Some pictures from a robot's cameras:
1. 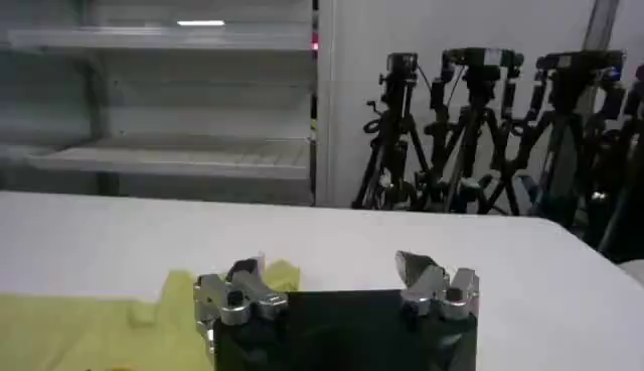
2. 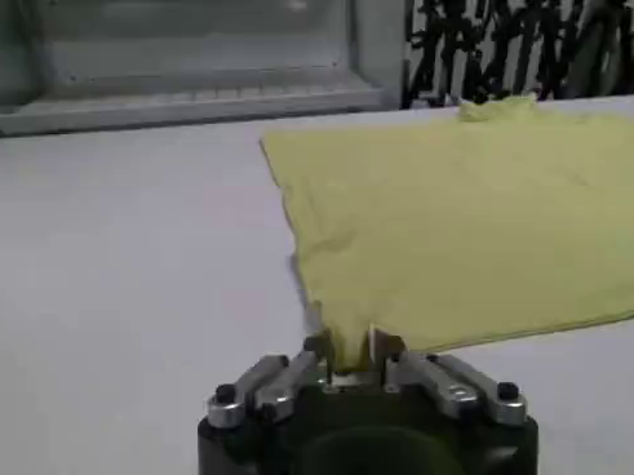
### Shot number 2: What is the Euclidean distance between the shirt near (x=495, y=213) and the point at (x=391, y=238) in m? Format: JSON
{"answer_m": 0.099}

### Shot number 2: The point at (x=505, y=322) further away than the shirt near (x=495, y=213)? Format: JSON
{"answer": false}

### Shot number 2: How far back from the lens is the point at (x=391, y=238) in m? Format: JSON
{"answer_m": 0.326}

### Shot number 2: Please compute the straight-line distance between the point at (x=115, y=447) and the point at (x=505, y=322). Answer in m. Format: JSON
{"answer_m": 0.206}

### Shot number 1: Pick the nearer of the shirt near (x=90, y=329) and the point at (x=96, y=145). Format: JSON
{"answer": "shirt near (x=90, y=329)"}

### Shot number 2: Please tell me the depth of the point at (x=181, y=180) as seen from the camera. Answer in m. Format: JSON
{"answer_m": 0.445}

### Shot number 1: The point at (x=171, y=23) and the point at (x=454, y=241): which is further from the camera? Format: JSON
{"answer": "point at (x=171, y=23)"}

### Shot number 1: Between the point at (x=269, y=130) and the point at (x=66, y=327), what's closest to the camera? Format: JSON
{"answer": "point at (x=66, y=327)"}

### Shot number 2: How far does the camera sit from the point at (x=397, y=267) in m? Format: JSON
{"answer_m": 0.290}

